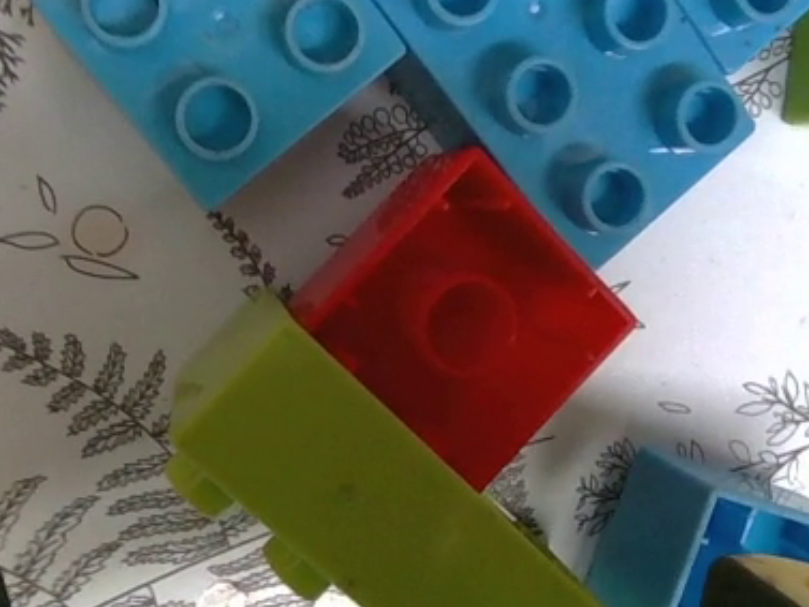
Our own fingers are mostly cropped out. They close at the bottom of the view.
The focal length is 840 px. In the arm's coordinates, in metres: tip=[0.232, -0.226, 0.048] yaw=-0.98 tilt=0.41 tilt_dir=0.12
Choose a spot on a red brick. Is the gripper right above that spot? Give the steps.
Red brick: at (460, 324)
Where the gripper would land: (350, 590)
Error right in the picture: about 0.016 m
Error up in the picture: about 0.029 m
Picture right, in the arm's axes = (cos(yaw), sin(yaw)) = (cos(-0.98), sin(-0.98)) = (0.557, -0.830)
Picture up, in the arm's axes = (-sin(yaw), cos(yaw)) = (0.830, 0.557)
Move = error right * picture right + error up * picture up = 0.016 * (0.557, -0.830) + 0.029 * (0.830, 0.557) = (0.033, 0.003) m
Goal = tip + move = (0.232, -0.226) + (0.033, 0.003) = (0.265, -0.223) m
Length of the move = sqrt(0.033^2 + 0.003^2) = 0.033 m
Lined up (within 0.02 m)? 0.033 >= 0.02, so no
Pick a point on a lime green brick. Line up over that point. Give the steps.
Lime green brick: at (395, 539)
Where the gripper would land: (350, 590)
Error right in the picture: about 0.005 m
Error up in the picture: about 0.006 m
Picture right, in the arm's axes = (cos(yaw), sin(yaw)) = (cos(-0.98), sin(-0.98)) = (0.557, -0.830)
Picture up, in the arm's axes = (-sin(yaw), cos(yaw)) = (0.830, 0.557)
Move = error right * picture right + error up * picture up = 0.005 * (0.557, -0.830) + 0.006 * (0.830, 0.557) = (0.008, -0.001) m
Goal = tip + move = (0.232, -0.226) + (0.008, -0.001) = (0.240, -0.227) m
Length of the move = sqrt(0.008^2 + (-0.001)^2) = 0.008 m
Lined up before the move (within 0.02 m)? 0.008 < 0.02, so yes
